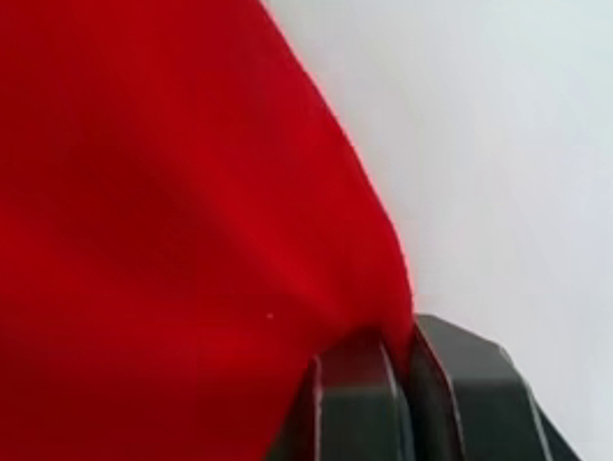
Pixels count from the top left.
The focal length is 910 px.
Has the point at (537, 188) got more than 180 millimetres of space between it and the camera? no
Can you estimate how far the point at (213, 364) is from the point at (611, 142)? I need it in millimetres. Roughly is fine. 76 millimetres
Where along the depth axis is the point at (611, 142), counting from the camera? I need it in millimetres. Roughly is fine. 142 millimetres
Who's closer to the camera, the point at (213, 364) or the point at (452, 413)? the point at (452, 413)
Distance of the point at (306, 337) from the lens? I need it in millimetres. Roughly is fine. 103 millimetres
